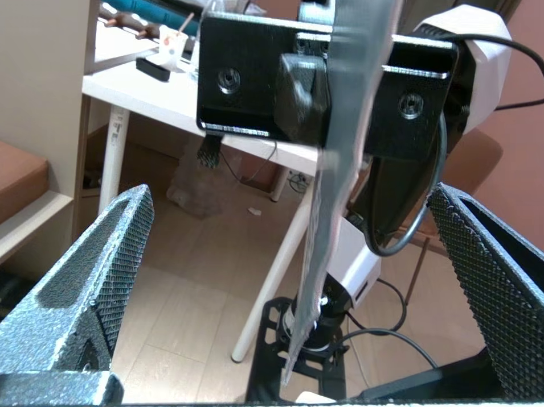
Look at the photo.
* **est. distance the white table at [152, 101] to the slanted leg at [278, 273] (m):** 0.517
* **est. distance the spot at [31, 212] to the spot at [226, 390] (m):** 0.722
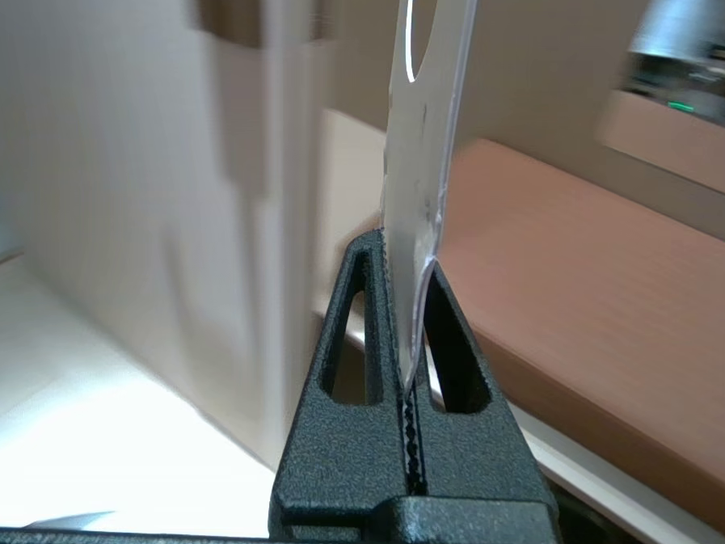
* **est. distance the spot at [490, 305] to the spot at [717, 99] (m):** 0.481
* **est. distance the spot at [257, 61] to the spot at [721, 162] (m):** 0.757
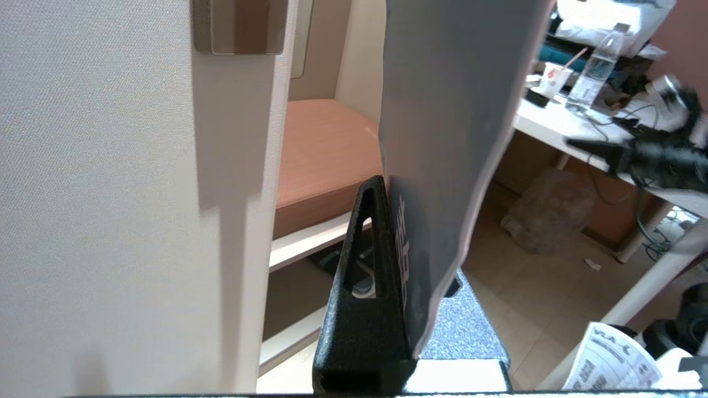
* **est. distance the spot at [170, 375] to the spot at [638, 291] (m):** 0.952
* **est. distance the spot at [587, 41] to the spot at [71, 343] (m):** 1.373
